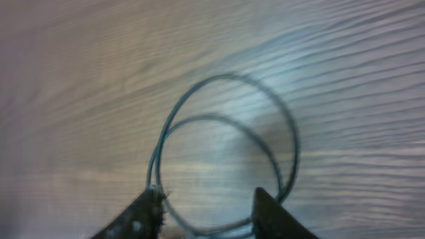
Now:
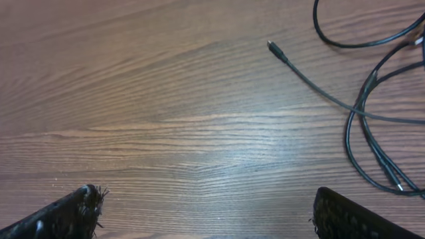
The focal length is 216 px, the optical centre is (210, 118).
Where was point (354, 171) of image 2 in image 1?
out of view
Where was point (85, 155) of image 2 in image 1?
[115, 206]
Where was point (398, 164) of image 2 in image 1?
out of view
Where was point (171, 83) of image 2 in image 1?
[226, 102]
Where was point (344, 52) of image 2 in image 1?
out of view
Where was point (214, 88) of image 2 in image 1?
[299, 111]
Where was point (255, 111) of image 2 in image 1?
[371, 148]
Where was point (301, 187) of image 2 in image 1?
out of view
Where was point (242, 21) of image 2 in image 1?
out of view
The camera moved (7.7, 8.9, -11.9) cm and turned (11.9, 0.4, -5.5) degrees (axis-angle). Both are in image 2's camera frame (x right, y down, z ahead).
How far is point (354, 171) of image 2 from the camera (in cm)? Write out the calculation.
Match in image 1: out of view, so can't triangulate
Estimated depth ≈ 25.5 cm
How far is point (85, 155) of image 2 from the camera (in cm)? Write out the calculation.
Match in image 1: (115, 206)
Lens distortion: small
Corrected for the turn = (115, 206) rotated by (-11.9, -0.4, 5.5) degrees = (91, 253)
Disparity in y = 253 − 155 = 98 px
Pixels from centre = 253 − 118 = 135 px
Depth = (focal length × move down − pixels from centre × move ahead) ÷ disparity = (216 × 8.9 − 135 × (-11.9)) ÷ 98 = (1922.4 − (-1606.5)) ÷ 98 = 3528.9 ÷ 98 = 36.0 cm
